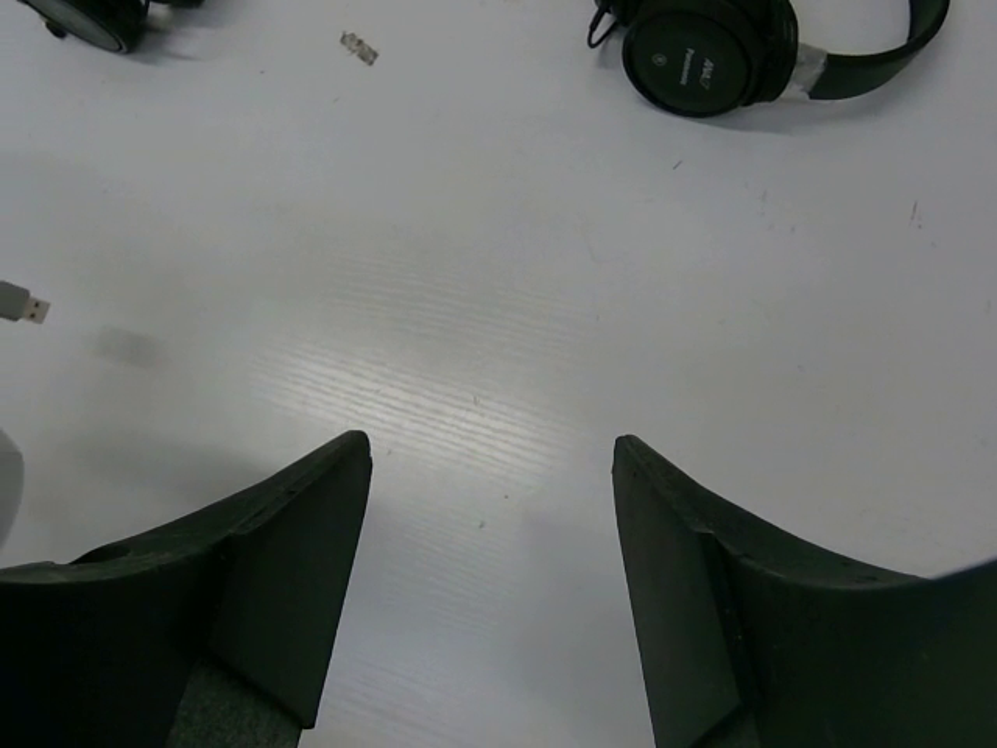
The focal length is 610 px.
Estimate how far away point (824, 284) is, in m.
0.295
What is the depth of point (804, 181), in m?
0.308
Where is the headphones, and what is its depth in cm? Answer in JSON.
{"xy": [704, 58], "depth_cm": 28.5}
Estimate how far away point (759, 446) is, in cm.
28.4
